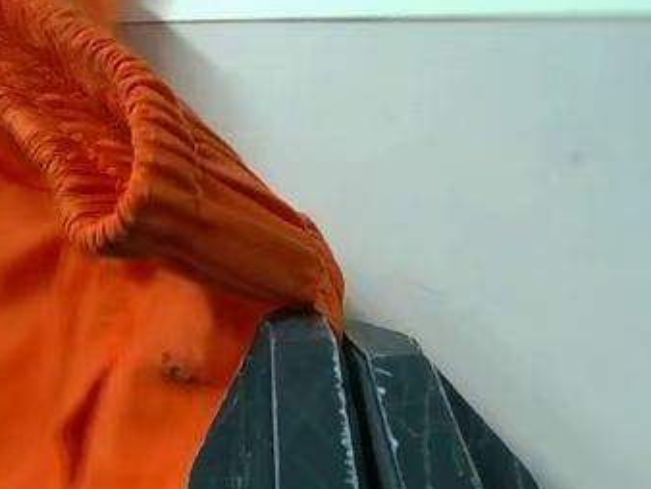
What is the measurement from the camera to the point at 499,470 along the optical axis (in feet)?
0.214

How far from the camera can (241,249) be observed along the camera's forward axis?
0.283 feet

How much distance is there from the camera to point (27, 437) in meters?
0.182

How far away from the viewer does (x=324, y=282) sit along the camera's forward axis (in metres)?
0.093

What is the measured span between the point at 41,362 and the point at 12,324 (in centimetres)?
2.2

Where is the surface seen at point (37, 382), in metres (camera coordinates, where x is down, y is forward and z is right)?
(0.036, 0.194, -0.076)

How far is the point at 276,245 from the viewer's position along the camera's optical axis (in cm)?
8.9

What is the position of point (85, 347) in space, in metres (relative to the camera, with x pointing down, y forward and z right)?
(0.026, 0.188, -0.061)

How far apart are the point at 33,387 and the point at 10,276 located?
0.156 ft

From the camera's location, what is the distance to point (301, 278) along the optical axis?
91 mm

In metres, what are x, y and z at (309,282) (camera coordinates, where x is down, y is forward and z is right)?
(0.005, 0.092, -0.002)

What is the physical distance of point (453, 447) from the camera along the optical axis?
6.6 centimetres

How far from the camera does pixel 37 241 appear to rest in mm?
231

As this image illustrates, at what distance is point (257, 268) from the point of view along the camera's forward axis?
0.289 feet
